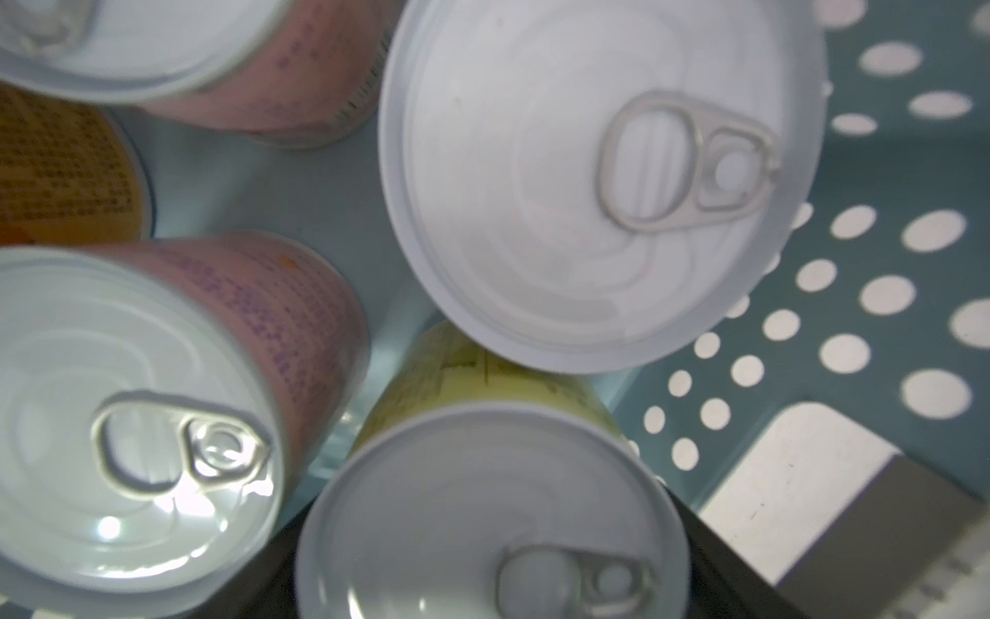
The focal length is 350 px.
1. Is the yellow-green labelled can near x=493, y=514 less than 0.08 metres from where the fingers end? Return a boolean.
True
